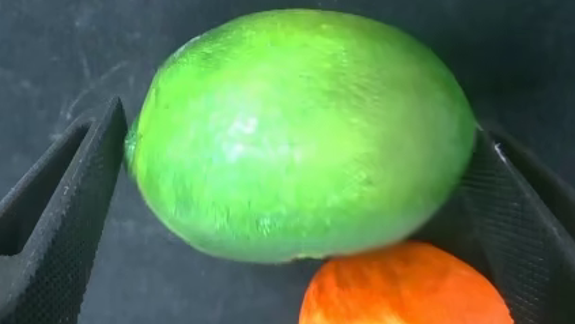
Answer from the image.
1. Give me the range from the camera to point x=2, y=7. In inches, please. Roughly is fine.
~5 in.
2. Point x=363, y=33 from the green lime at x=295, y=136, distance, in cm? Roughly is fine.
~3 cm.
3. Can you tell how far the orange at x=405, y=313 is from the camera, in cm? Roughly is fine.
~14 cm.
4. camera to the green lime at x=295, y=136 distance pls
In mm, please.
~85 mm.
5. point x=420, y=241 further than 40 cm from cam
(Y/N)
N.
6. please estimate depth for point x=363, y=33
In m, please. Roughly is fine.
~0.09 m.
